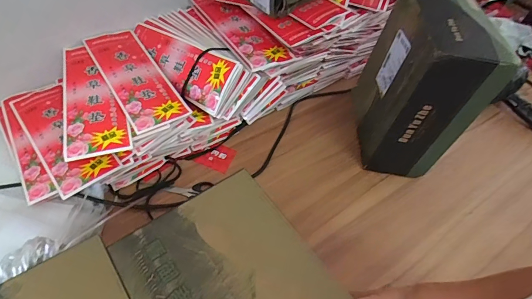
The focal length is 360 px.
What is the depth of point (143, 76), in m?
0.75
